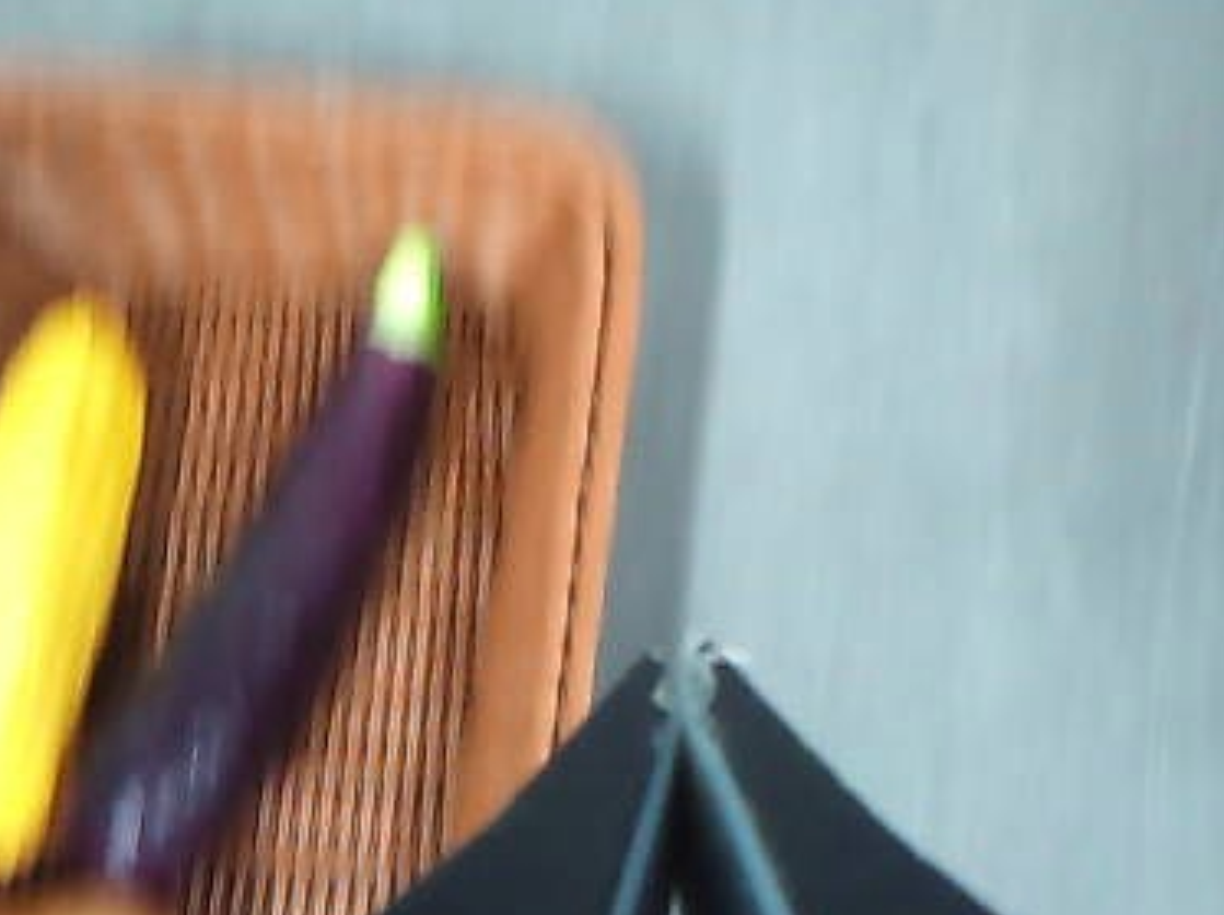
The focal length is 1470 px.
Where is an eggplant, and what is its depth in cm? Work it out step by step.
Location: (182, 759)
Opposite edges: (111, 880), (442, 325)
Size in the image = sqrt((442 - 111)^2 + (880 - 325)^2) = 646 px
True size ≈ 15.6 cm
Depth = focal length * true size / size in the image = 1470 * 15.6 / 646 = 35.5 cm
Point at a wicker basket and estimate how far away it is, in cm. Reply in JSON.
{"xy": [231, 211], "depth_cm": 39.7}
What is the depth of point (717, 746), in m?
0.108
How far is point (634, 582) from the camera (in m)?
0.410
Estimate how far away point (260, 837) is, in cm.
37.5
